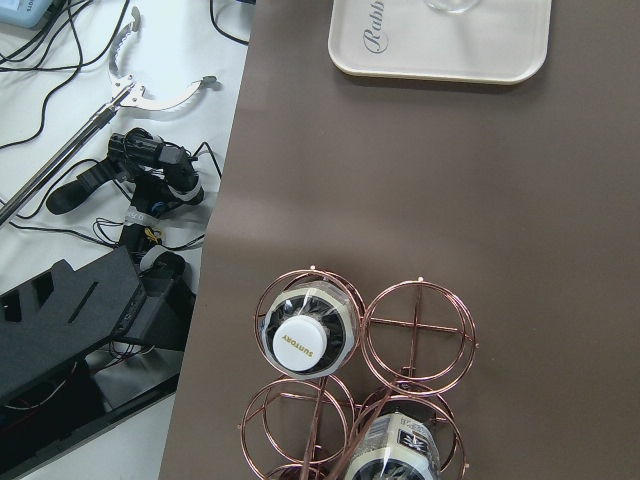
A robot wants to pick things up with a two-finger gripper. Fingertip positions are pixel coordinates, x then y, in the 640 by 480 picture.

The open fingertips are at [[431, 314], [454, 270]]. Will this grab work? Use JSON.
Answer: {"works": true}

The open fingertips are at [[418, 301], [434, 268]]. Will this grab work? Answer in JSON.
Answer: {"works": true}

